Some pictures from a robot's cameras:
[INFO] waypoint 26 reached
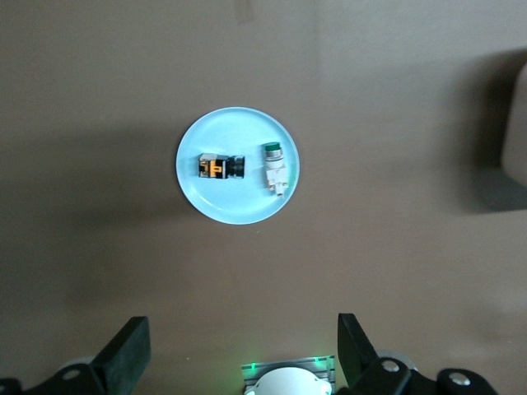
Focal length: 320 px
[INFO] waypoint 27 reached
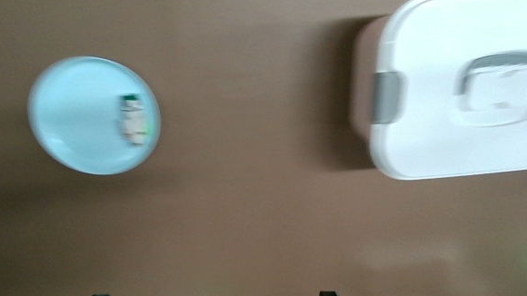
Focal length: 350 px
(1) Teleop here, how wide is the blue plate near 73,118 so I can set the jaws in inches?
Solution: 7.8
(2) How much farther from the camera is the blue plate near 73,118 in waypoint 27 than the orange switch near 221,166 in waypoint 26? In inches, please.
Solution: 3.3
